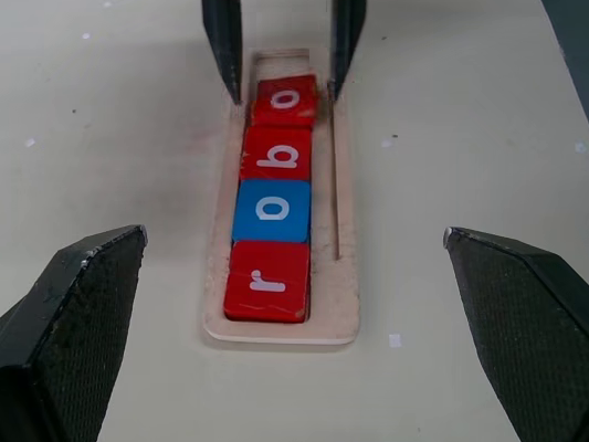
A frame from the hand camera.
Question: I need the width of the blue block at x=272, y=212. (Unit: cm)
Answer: It measures about 3 centimeters.

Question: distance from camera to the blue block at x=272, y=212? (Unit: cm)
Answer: 18 centimeters or so.

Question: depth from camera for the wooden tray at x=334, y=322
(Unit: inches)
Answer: Somewhere near 6 inches.

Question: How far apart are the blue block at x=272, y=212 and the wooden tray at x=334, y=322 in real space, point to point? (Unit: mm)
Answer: 49 millimeters

